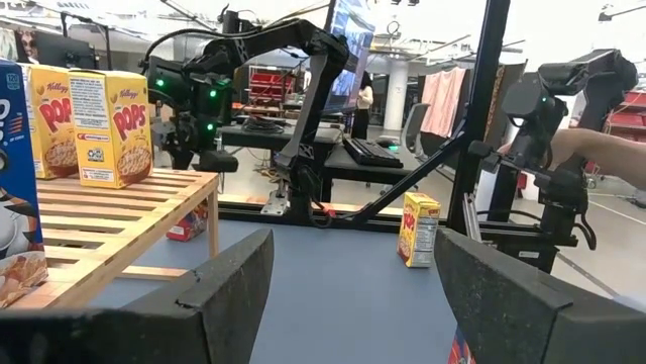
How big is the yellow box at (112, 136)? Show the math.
Actual size ≈ 12.2 cm
Edges: (107, 70), (116, 187)
Size in the image = √((116 - 107)² + (187 - 70)²) = 117 px
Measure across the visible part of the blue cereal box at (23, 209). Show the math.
Actual size ≈ 11.1 cm
Edges: (23, 85), (23, 294)
Size in the image = 294 - 85 = 209 px
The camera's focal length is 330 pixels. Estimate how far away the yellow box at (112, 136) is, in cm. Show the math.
Depth = focal length × actual size / size in the image = 330 × 12.2 / 117 = 34.4 cm
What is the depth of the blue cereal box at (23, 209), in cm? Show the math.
Depth = focal length × actual size / size in the image = 330 × 11.1 / 209 = 17.5 cm
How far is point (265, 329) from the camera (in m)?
0.408
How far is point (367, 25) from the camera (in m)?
1.281
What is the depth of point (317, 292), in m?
0.494
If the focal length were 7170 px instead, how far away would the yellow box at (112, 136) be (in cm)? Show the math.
Depth = focal length × actual size / size in the image = 7170 × 12.2 / 117 = 747.6 cm
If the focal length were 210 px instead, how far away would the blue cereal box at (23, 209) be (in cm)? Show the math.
Depth = focal length × actual size / size in the image = 210 × 11.1 / 209 = 11.2 cm
